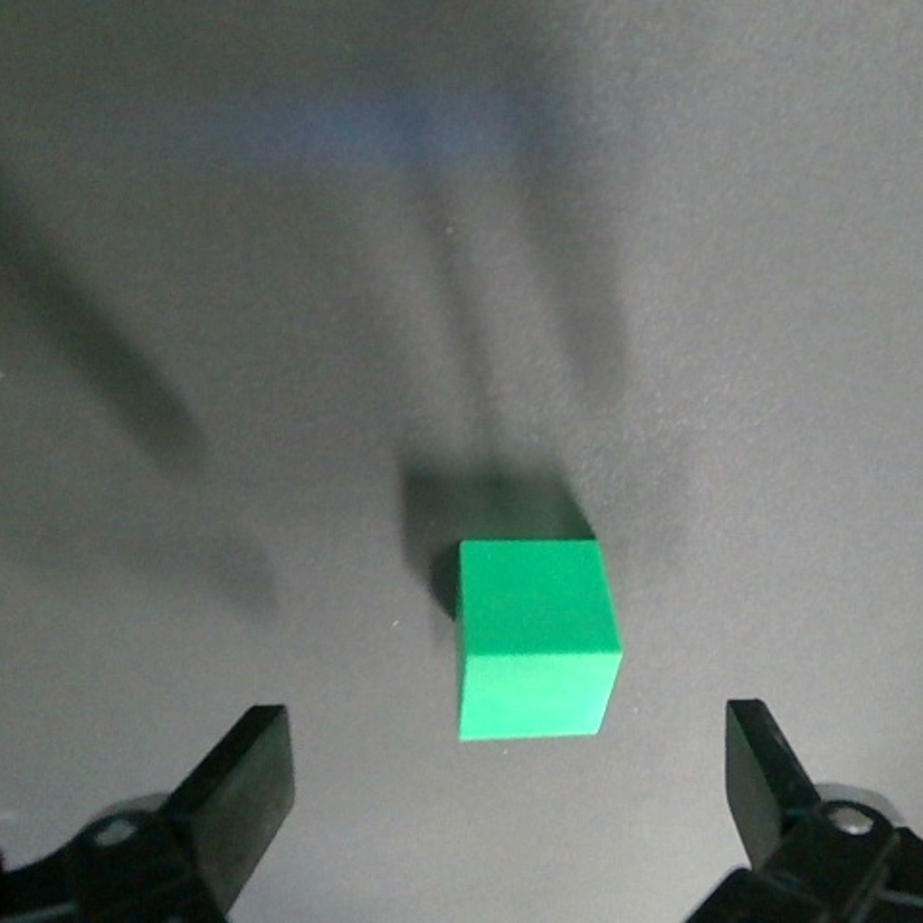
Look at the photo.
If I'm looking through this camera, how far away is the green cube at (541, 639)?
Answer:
16.5 centimetres
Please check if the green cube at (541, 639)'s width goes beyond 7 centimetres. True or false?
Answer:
false
